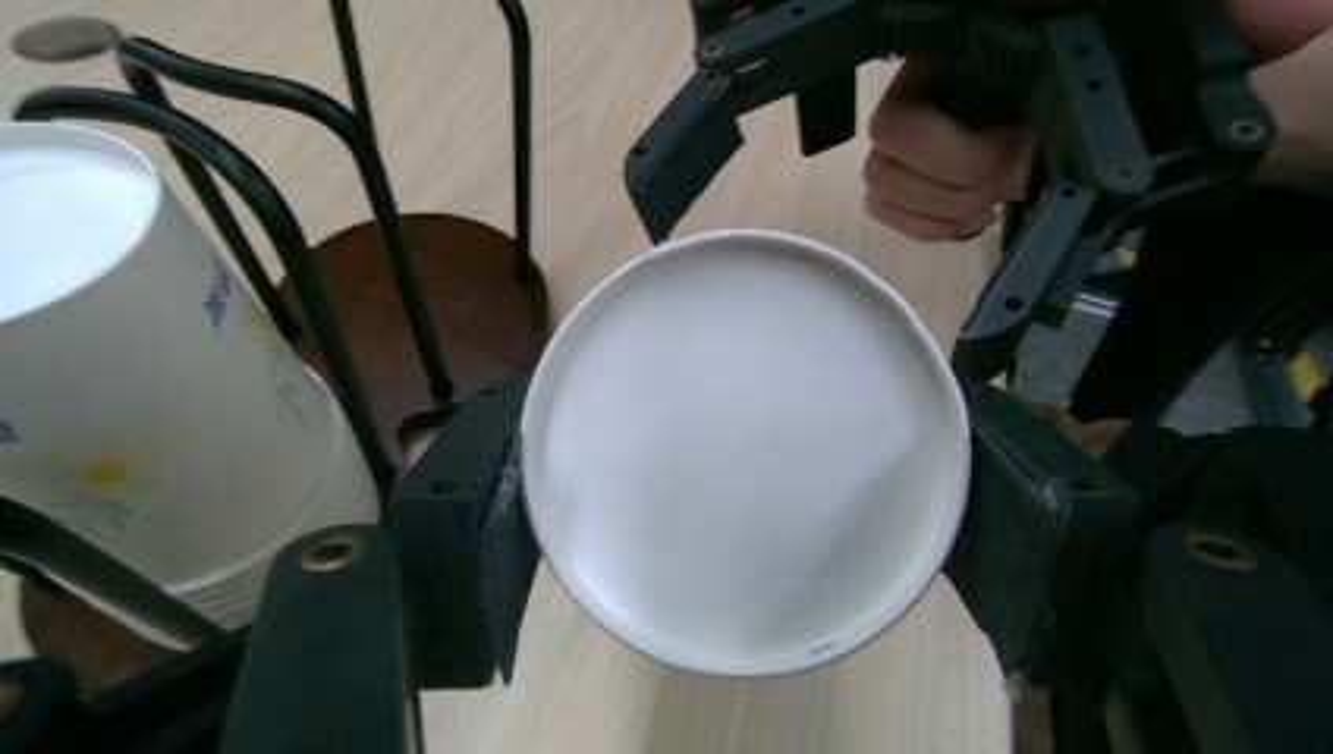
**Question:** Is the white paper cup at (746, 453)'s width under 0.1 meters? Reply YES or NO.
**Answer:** YES

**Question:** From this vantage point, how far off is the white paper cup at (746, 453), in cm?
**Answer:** I'd estimate 8.4 centimeters.

